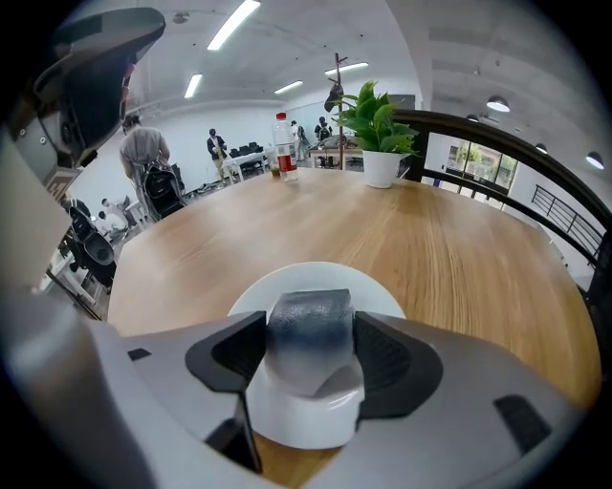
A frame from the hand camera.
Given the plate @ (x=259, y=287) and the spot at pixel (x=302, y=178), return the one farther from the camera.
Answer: The spot at pixel (x=302, y=178) is further away.
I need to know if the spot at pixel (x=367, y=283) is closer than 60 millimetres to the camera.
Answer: no
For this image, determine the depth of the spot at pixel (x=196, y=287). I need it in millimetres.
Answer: 159 millimetres or so.
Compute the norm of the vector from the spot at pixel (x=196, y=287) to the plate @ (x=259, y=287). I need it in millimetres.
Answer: My estimate is 101 millimetres.
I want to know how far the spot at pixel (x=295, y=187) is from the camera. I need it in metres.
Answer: Roughly 0.43 metres from the viewpoint.
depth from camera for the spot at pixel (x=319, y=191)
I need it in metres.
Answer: The camera is 0.38 metres from the spot at pixel (x=319, y=191).
